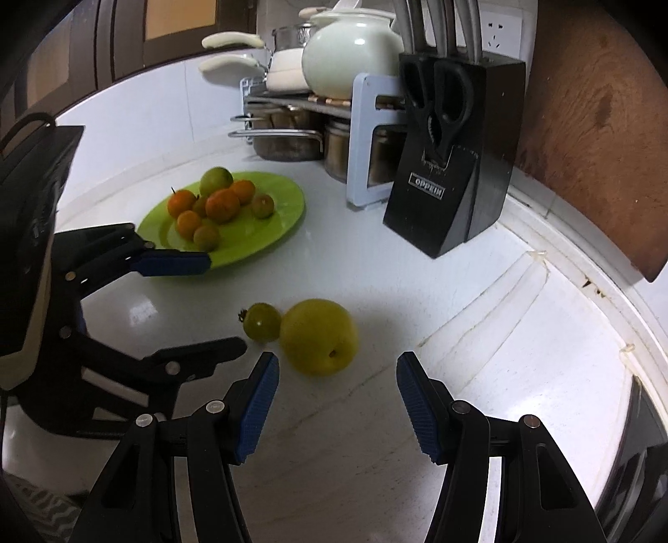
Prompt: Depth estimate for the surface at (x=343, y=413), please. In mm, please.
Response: ~153 mm.

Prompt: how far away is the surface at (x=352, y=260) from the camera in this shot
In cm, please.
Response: ~25.3 cm.

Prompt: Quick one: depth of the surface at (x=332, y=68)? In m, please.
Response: ~0.216 m.

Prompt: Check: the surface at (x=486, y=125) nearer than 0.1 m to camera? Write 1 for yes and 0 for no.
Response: 0

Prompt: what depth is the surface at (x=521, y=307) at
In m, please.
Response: ~0.220 m.

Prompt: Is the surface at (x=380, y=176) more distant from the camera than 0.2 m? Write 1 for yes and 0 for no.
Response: 1

